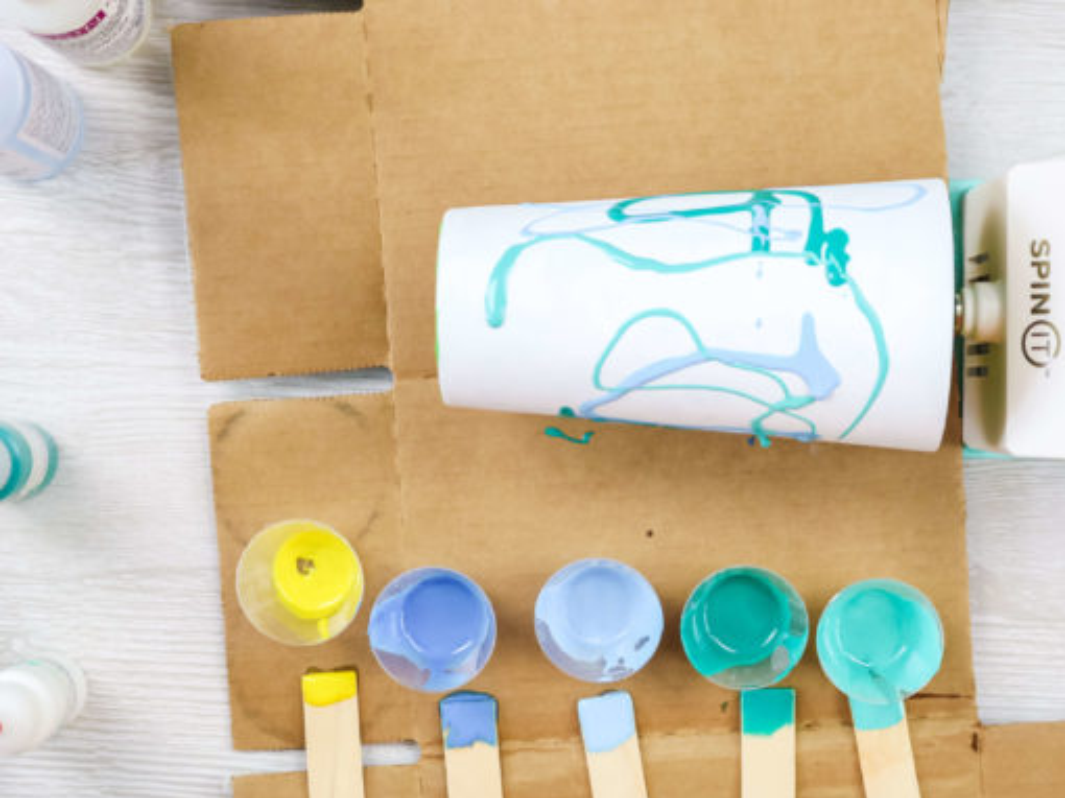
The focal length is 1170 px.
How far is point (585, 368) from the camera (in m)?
0.381
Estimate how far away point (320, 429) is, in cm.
44.1
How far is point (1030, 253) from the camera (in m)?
0.376
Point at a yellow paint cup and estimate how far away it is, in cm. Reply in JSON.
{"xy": [299, 581], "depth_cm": 43.7}
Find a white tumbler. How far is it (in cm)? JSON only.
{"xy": [708, 310], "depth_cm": 37.1}
